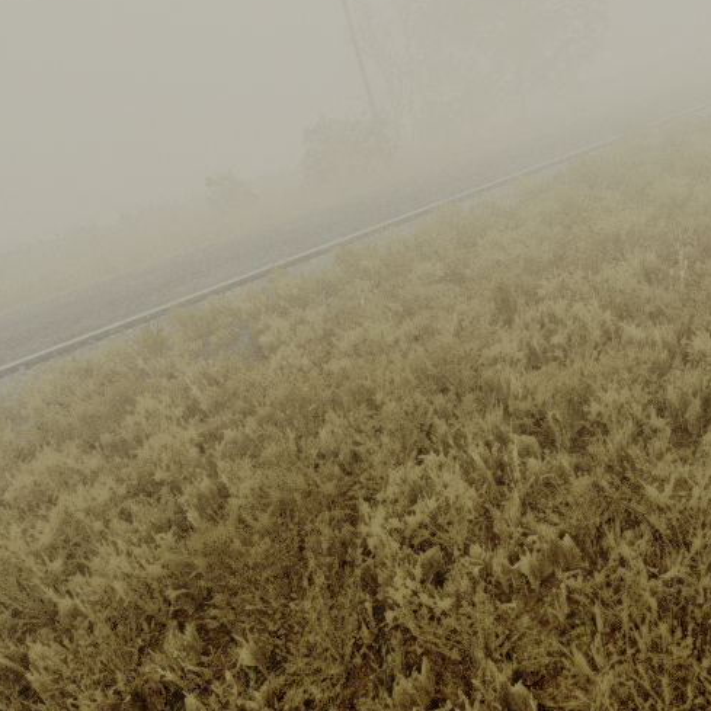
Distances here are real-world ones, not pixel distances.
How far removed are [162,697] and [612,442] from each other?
3024mm

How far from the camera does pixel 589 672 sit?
173 centimetres

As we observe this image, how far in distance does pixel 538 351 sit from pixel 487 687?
289 centimetres

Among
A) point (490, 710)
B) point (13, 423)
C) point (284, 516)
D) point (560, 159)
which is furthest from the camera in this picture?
point (560, 159)

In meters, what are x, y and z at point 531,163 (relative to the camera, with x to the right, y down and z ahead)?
(5.40, -5.90, 13.52)

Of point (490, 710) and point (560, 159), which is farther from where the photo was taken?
point (560, 159)

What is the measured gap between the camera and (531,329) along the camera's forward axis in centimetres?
449

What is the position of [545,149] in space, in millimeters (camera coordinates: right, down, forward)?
(6558, -7123, 15104)

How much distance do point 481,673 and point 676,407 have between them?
2255 mm

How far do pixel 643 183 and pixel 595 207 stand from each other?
1.42m

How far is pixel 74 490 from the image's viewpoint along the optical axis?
4652 mm

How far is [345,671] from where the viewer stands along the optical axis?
2.53 m

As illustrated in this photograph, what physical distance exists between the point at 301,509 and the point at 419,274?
4.29 metres

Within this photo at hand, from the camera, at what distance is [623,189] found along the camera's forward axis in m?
7.82

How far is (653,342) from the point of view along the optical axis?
12.8 ft

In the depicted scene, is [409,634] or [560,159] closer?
[409,634]

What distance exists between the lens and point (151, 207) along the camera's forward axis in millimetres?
27480

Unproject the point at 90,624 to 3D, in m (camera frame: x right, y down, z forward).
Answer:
(-1.77, 1.80, 3.42)

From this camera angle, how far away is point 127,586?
9.75ft

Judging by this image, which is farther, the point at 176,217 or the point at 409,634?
the point at 176,217

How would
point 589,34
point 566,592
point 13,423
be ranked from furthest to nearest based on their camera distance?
point 589,34
point 13,423
point 566,592

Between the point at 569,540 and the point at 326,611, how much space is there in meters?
1.33

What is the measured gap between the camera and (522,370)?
374 cm
